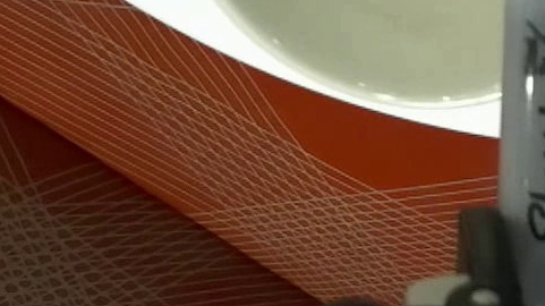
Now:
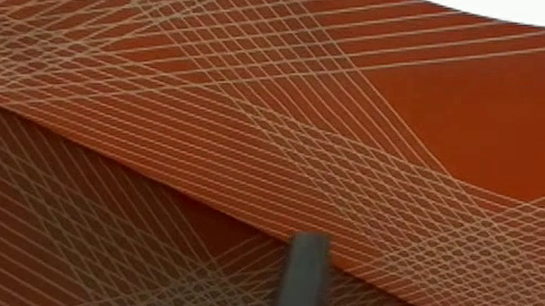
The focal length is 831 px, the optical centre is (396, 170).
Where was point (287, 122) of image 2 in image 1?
[127, 57]
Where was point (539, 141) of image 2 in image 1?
[398, 134]
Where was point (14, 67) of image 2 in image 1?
out of view
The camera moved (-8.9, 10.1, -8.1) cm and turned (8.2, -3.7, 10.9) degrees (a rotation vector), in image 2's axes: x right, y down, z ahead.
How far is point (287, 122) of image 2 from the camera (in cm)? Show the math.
In image 1: (127, 57)
Lens distortion: small
Corrected for the turn = (127, 57) rotated by (-8.2, 3.7, -10.9) degrees = (181, 223)
Parallax in x = 181 - 287 = -106 px
Pixels from centre = 181 - 396 = -215 px
Depth = (focal length * move right - pixels from centre * move ahead) / parallax = (831 * (-8.9) - (-215) * (-8.1)) / (-106) = (-7395.9 - 1741.5) / (-106) = -9137.4 / (-106) = 86.2 cm
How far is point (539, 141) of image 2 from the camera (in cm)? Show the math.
In image 1: (398, 134)
Lens distortion: small
Corrected for the turn = (398, 134) rotated by (-8.2, 3.7, -10.9) degrees = (456, 248)
Parallax in y = 248 - 141 = 107 px
Pixels from centre = 248 - 170 = 78 px
Depth = (focal length * move down - pixels from centre * move ahead) / parallax = (831 * 10.1 - 78 * (-8.1)) / 107 = (8393.1 - (-631.8)) / 107 = 9024.9 / 107 = 84.3 cm
